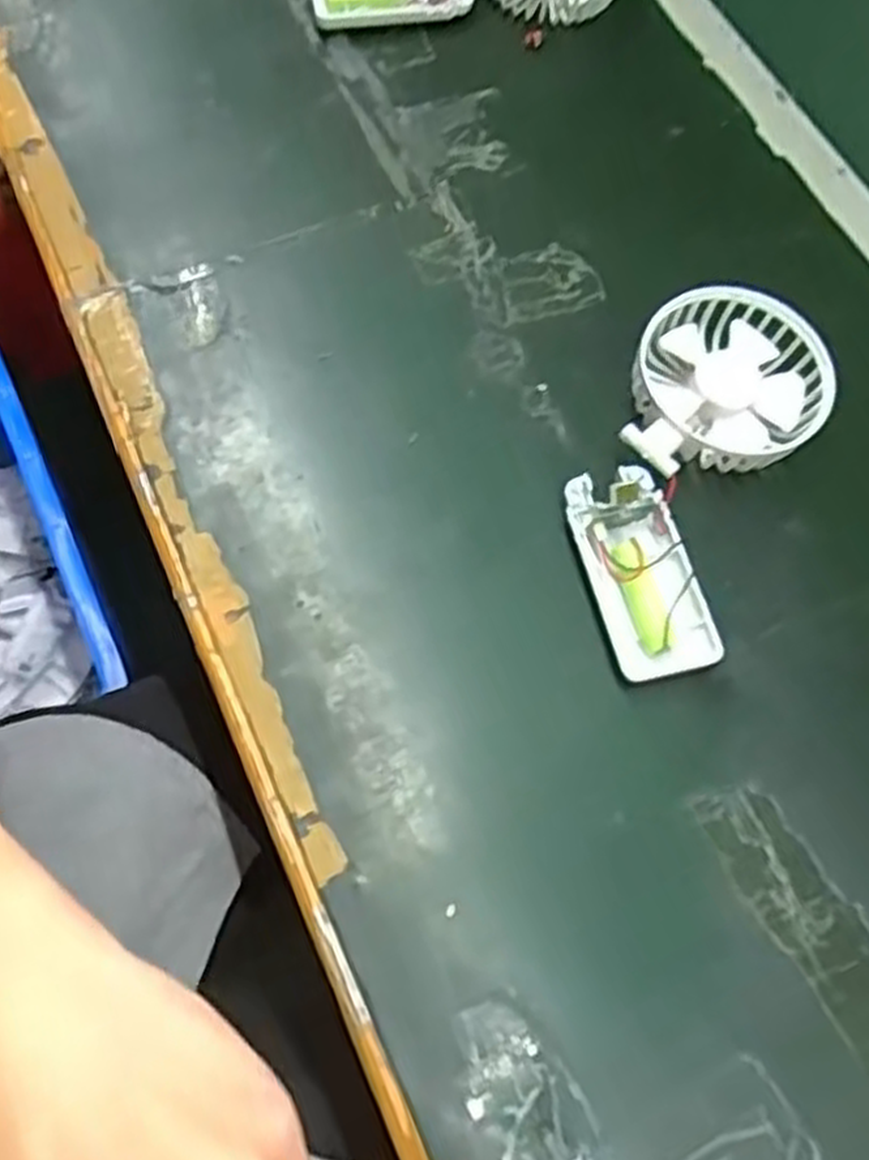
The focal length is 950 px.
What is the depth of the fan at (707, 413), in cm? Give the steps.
Opposite edges: (787, 303), (622, 677)
Real span ≈ 19.2 cm
Apparent span = √((787 - 622)² + (677 - 303)²) = 409 px
Depth = focal length · real span / apparent span = 950 · 19.2 / 409 = 44.6 cm
